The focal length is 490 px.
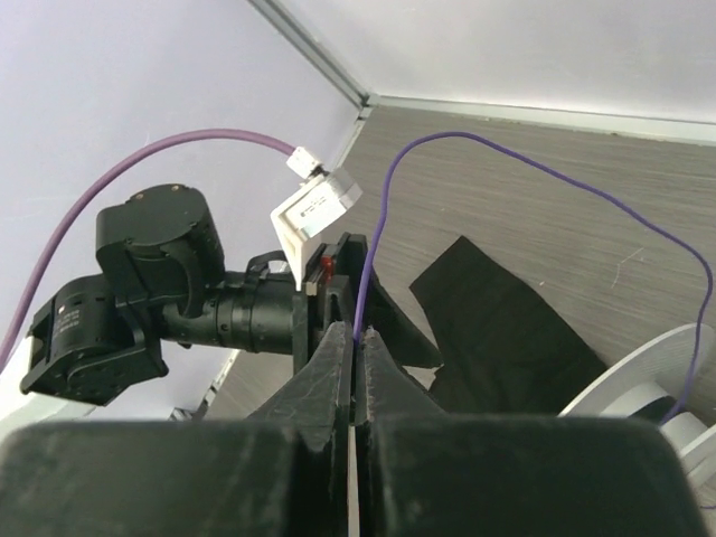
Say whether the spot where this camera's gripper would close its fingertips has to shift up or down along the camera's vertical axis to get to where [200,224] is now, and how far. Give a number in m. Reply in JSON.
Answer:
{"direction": "up", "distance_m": 0.046}

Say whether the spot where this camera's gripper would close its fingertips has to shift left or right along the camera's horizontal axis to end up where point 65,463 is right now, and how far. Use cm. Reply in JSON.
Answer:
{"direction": "left", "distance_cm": 1.9}

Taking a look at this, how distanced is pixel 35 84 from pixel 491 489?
0.819 meters

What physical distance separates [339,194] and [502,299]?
1.263 ft

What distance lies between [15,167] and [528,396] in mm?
743

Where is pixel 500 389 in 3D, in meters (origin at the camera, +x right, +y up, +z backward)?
(0.166, -0.141, -0.556)

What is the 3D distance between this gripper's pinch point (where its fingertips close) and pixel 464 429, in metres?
0.116

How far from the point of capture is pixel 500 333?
0.592 m

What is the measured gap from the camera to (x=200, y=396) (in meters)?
0.994

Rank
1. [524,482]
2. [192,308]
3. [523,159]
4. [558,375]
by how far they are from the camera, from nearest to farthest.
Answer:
[524,482] < [192,308] < [558,375] < [523,159]

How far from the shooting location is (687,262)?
1.642ft

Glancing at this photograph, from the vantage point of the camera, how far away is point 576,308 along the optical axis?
0.554 m

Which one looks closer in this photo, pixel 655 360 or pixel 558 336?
pixel 655 360

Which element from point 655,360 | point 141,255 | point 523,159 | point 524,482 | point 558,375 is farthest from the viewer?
point 523,159

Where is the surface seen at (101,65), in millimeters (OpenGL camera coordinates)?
(-372, 294, -704)

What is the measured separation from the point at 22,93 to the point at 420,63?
1.870ft

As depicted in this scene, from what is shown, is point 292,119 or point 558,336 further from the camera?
point 292,119

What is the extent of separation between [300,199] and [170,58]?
609mm

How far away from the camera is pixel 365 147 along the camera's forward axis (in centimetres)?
90.7

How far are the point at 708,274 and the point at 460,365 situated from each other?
281 mm

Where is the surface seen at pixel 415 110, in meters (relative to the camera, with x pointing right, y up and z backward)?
(0.103, 0.283, -0.865)

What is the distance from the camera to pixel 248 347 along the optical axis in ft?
1.121

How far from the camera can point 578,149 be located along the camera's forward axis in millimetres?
629

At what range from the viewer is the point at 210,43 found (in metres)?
0.790

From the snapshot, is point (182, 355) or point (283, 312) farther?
point (182, 355)

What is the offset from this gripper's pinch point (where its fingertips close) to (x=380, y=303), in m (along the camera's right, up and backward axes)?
(0.018, -0.007, -0.221)

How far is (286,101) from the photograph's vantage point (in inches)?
35.75
